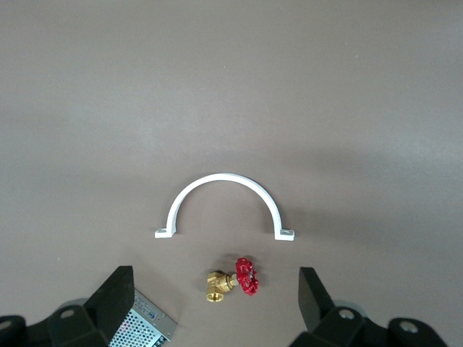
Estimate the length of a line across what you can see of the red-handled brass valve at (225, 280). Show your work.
Real size ≈ 7.0 cm
Edge pixels: (207, 284), (254, 274)
Size in the image = √((254 - 207)² + (284 - 274)²) = 48 px
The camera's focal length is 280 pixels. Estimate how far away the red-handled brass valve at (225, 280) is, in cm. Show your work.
Depth = focal length × real size / size in the image = 280 × 7.0 / 48 = 40.8 cm
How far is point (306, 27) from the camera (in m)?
0.373
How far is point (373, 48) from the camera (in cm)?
36.7
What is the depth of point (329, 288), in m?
0.412
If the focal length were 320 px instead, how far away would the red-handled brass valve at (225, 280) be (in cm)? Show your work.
Depth = focal length × real size / size in the image = 320 × 7.0 / 48 = 46.7 cm
